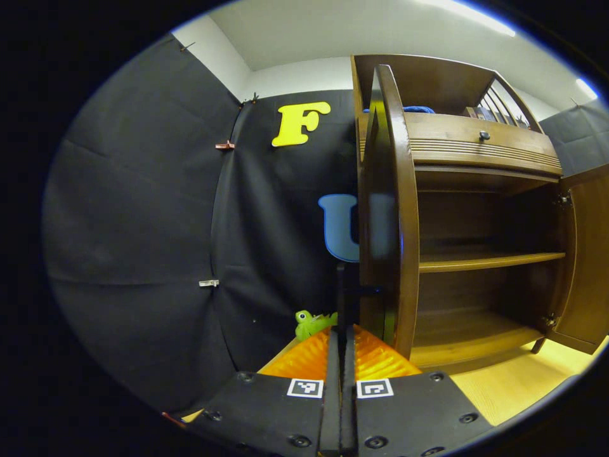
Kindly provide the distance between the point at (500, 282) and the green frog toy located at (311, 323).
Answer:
769 millimeters
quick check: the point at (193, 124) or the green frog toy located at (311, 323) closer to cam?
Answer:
the green frog toy located at (311, 323)
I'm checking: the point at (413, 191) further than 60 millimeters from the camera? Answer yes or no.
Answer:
yes
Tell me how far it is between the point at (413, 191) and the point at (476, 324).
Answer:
736 millimeters
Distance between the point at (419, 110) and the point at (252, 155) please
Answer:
784 millimeters
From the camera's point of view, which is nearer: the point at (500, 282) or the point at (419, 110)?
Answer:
the point at (419, 110)
